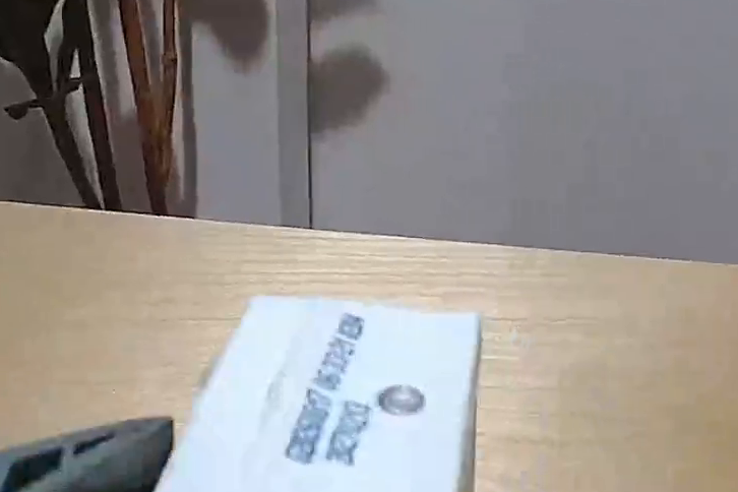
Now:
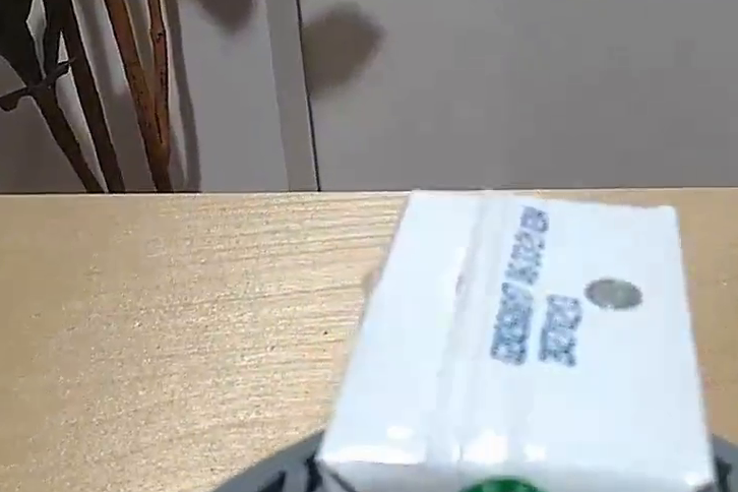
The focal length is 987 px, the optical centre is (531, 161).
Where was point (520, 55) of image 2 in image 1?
[521, 113]
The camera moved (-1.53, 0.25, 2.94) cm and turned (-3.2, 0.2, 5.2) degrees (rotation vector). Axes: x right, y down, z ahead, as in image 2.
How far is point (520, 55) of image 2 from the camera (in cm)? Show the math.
In image 1: (521, 113)
Lens distortion: small
Without the rotation = (521, 113) rotated by (3.2, -0.2, -5.2) degrees = (511, 59)
Disparity in x = 511 - 520 = -9 px, too small to triangulate
Depth ≈ 153.1 cm
